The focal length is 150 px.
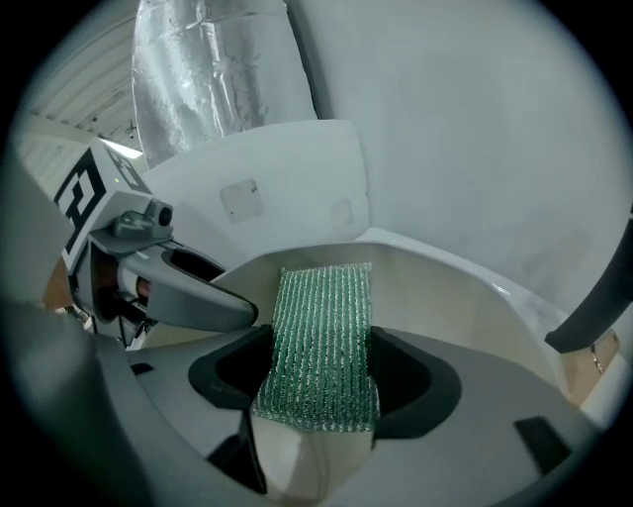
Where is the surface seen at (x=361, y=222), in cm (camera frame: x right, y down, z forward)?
(9.8, -7.1, 33.0)

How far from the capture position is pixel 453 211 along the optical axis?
182 mm

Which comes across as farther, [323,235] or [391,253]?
[323,235]

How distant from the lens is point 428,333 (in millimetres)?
123

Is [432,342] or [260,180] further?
[260,180]

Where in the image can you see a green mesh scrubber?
(323, 337)

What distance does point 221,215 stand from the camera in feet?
0.634

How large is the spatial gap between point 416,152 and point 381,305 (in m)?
0.243

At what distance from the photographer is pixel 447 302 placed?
0.119 metres

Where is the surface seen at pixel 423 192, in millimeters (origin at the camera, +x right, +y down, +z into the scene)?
(179, -103, 213)

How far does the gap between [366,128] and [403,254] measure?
0.873 ft

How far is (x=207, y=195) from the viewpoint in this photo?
17.5 cm

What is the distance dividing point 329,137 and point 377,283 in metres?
0.258

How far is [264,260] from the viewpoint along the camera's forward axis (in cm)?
14.0

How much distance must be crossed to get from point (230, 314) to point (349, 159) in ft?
1.010

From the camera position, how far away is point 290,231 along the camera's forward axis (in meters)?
0.258

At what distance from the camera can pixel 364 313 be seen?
3.75 inches

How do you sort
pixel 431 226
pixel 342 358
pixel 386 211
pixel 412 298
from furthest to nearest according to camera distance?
pixel 386 211 > pixel 431 226 > pixel 412 298 > pixel 342 358
